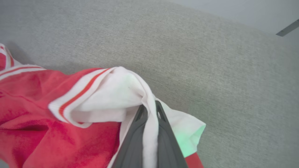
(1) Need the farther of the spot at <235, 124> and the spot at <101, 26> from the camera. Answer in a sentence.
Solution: Looking at the spot at <235, 124> and the spot at <101, 26>, the one further back is the spot at <101, 26>.
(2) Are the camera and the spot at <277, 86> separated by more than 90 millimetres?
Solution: Yes.
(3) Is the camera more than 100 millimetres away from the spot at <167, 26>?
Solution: Yes.
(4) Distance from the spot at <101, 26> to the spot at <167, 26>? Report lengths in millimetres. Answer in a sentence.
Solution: The estimated distance from the spot at <101, 26> to the spot at <167, 26> is 109 millimetres.
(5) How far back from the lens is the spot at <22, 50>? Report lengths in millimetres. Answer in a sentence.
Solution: The spot at <22, 50> is at a depth of 177 millimetres.
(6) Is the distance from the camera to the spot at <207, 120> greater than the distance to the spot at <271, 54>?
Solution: No.
